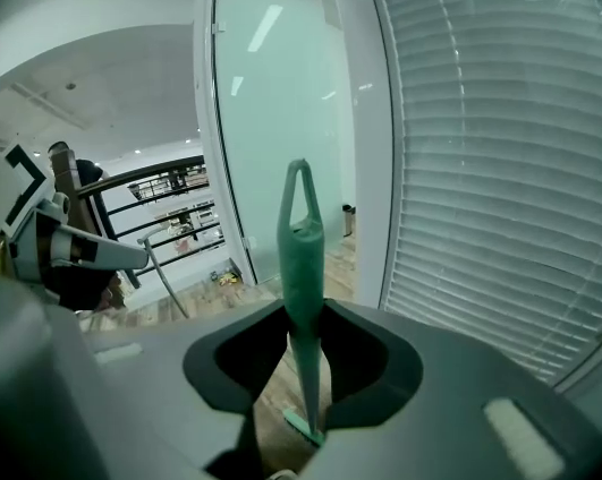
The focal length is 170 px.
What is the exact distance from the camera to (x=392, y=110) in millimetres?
162

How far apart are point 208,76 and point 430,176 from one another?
117.6 centimetres

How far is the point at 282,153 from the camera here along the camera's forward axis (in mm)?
1044

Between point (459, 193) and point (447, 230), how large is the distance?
0.053 meters

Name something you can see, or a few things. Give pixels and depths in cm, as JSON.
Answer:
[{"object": "green handle", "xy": [305, 273], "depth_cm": 8.4}]

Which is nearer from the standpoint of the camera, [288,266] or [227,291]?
[288,266]

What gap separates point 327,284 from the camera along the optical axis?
119.8cm

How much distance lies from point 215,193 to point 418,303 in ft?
4.039

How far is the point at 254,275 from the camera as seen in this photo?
1.257 m

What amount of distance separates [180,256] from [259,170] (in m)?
1.026

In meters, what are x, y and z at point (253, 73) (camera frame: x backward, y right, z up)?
(-0.737, -0.305, 1.001)

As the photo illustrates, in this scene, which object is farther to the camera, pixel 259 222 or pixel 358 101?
pixel 259 222

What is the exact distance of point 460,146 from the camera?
134 mm

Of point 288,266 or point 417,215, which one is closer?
point 288,266

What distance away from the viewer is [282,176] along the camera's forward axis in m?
1.102

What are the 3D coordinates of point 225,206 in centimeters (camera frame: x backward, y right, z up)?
(-101.6, -47.9, 20.3)

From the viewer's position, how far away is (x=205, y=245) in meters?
1.463

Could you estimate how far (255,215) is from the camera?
109.9 cm
